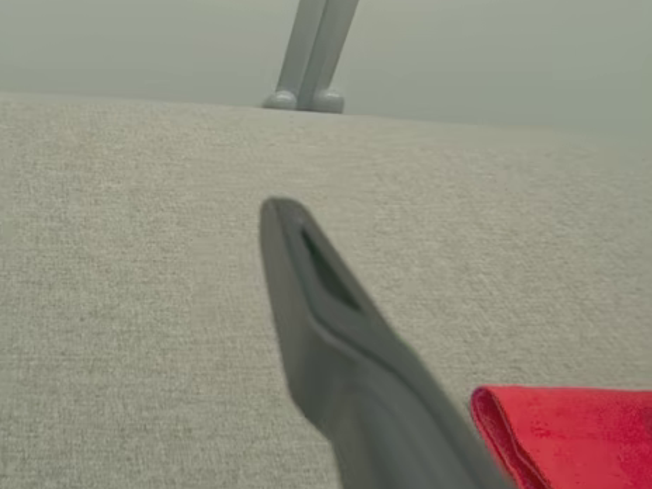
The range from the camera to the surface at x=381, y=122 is 50.7 centimeters.
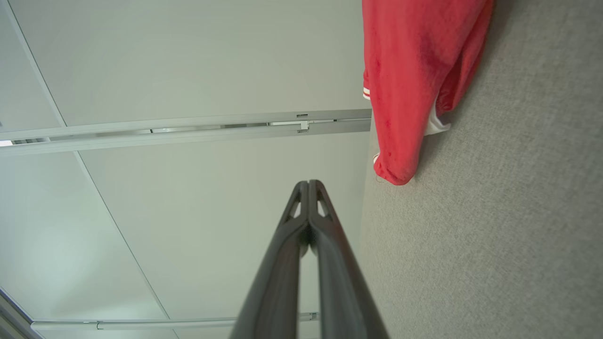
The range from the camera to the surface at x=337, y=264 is 6.4 centimeters.
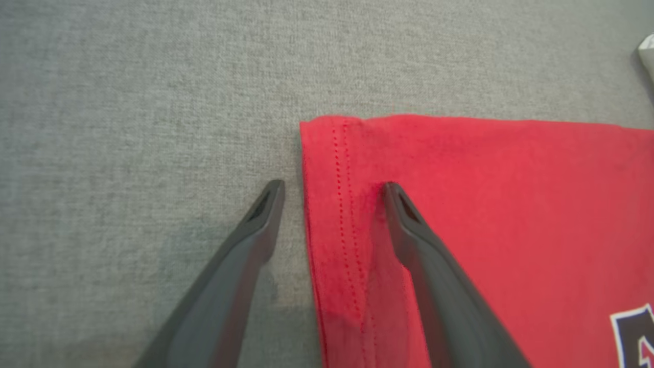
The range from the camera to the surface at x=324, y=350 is 8.5 centimeters.
